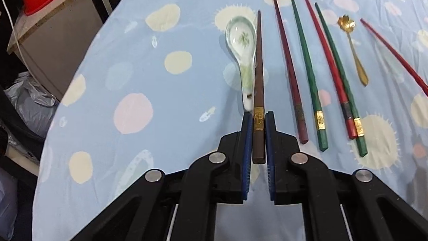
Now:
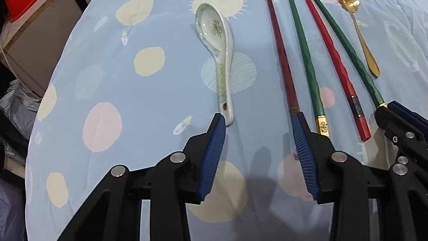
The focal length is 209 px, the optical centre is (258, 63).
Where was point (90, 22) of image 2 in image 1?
[118, 25]
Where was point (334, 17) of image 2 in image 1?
[333, 36]
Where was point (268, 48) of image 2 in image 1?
[278, 58]
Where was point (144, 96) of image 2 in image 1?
[173, 90]
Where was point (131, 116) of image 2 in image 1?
[161, 105]
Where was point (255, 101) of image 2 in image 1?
[266, 98]
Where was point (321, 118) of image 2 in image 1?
[319, 113]
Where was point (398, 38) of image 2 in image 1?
[387, 55]
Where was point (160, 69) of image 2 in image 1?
[187, 69]
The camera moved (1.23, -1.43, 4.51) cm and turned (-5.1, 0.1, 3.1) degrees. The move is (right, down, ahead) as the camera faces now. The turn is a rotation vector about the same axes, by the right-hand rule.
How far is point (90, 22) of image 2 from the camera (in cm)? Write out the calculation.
Match in image 1: (118, 25)
Lens distortion: too large to triangulate
Depth by eye: about 21.2 cm
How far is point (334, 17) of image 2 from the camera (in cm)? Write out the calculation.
Match in image 1: (333, 36)
Lens distortion: too large to triangulate
Depth by eye: about 22.6 cm
